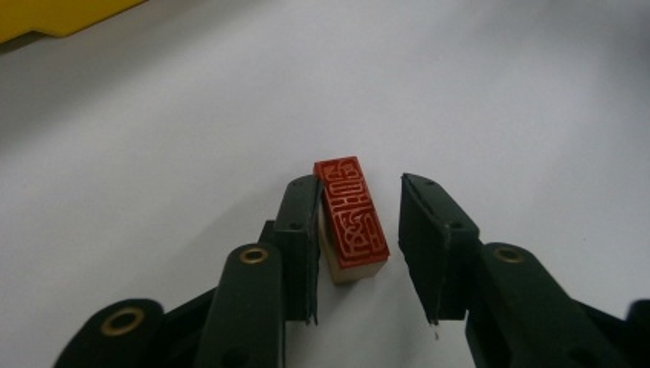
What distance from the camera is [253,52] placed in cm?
16.2

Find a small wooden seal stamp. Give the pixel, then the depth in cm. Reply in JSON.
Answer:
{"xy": [351, 218], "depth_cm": 10.0}

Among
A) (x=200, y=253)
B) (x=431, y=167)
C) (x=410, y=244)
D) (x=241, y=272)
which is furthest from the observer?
(x=431, y=167)

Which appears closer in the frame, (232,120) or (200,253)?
(200,253)

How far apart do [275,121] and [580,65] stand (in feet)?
0.566

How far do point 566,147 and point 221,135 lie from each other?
15.4 centimetres

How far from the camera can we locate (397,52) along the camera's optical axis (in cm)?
17.3

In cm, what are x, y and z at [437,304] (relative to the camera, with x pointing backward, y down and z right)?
(-7.6, 2.7, 2.6)

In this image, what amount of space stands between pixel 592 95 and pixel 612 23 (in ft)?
0.249

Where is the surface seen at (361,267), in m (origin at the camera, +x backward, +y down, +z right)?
(-0.097, 0.024, 0.010)

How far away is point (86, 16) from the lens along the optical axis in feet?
0.505

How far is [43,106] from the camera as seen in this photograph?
0.440ft

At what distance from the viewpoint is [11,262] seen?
0.341ft

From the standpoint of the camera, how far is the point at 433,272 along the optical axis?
0.254 ft

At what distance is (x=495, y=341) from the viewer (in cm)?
6.3

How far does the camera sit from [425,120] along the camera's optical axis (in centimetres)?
15.2

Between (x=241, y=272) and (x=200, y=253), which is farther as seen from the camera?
(x=200, y=253)

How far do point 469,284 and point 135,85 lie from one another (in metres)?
0.150
